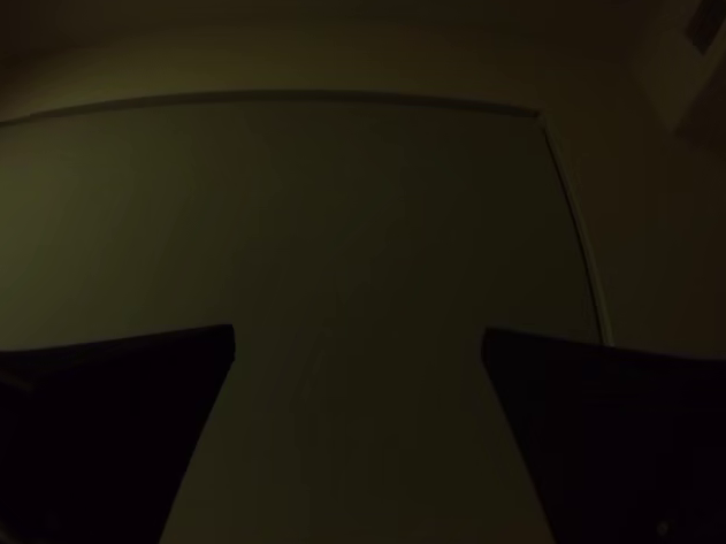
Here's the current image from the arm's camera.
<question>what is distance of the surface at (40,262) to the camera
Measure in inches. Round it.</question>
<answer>27</answer>
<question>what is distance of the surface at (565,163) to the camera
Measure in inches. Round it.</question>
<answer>34</answer>
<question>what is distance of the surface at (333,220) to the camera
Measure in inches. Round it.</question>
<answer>30</answer>
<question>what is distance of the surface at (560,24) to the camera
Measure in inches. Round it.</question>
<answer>39</answer>
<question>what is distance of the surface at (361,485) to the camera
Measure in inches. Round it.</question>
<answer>23</answer>
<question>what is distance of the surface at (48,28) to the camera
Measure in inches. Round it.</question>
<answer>35</answer>
